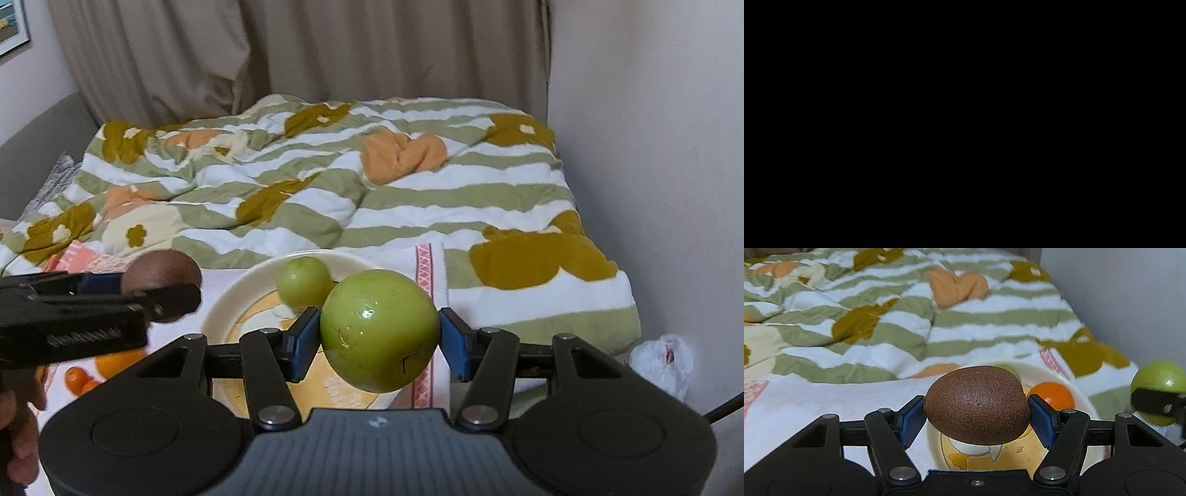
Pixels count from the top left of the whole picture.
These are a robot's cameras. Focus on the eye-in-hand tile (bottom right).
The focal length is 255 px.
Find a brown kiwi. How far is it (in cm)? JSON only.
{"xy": [977, 405], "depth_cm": 12.8}
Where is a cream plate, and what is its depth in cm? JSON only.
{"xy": [1075, 387], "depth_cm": 30.5}
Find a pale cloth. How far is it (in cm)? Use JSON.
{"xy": [807, 411], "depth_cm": 25.8}
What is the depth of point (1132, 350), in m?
0.767
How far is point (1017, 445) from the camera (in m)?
0.267
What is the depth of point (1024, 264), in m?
1.080
